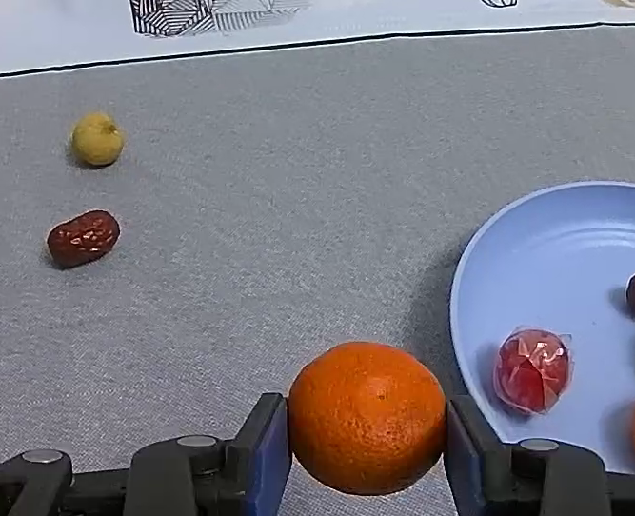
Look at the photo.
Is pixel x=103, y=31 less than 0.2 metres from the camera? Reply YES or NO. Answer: NO.
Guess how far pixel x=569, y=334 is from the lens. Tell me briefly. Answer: 0.292 metres.
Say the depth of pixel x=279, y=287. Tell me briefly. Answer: About 0.309 metres from the camera.
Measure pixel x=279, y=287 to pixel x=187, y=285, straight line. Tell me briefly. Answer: Close to 0.041 metres.
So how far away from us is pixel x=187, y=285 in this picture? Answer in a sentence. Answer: I'd say 0.308 metres.
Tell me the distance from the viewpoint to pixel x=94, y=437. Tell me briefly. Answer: Around 0.250 metres.
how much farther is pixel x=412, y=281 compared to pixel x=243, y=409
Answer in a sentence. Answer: That's about 0.052 metres.
